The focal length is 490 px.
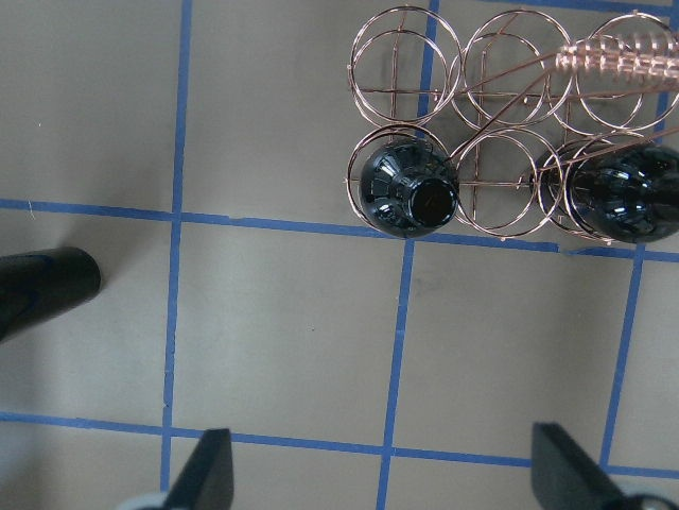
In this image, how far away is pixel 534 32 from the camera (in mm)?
479

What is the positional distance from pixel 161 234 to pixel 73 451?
269 mm

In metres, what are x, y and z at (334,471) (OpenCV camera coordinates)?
(-0.012, 0.243, 0.543)

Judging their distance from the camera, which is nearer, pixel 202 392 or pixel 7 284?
pixel 7 284

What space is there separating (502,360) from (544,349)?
0.152 feet

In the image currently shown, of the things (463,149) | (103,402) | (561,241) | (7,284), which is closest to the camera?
(7,284)

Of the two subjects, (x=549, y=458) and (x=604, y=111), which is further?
(x=604, y=111)

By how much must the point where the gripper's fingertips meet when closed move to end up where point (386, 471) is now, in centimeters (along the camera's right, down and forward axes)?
(3.4, 18.3, 38.3)

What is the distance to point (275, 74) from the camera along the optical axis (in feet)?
1.604

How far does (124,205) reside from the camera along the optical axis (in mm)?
510

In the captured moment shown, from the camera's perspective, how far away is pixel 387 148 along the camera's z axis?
340 millimetres

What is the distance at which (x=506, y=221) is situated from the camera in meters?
0.503

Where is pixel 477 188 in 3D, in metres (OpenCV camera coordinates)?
(0.134, -0.064, 0.500)

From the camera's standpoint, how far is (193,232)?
51.2cm

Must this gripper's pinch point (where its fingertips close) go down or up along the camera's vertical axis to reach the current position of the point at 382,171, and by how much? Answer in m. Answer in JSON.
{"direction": "up", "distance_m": 0.114}

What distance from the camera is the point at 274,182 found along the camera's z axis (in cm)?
50.3

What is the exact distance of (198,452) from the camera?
12.7cm

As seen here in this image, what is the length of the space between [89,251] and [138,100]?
6.52 inches

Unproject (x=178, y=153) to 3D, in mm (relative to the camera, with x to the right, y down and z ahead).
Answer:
(-171, -100, 501)

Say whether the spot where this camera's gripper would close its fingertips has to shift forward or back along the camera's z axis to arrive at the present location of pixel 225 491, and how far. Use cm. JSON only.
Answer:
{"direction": "back", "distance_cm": 2.4}

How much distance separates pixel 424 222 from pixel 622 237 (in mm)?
183

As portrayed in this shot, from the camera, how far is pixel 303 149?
49.8 cm

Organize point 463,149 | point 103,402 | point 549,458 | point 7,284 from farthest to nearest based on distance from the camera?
1. point 103,402
2. point 463,149
3. point 7,284
4. point 549,458

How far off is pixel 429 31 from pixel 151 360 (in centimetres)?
44.7

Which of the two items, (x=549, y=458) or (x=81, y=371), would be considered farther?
(x=81, y=371)

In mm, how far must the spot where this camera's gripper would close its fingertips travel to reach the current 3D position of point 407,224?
195

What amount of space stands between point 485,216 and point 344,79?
0.651 ft
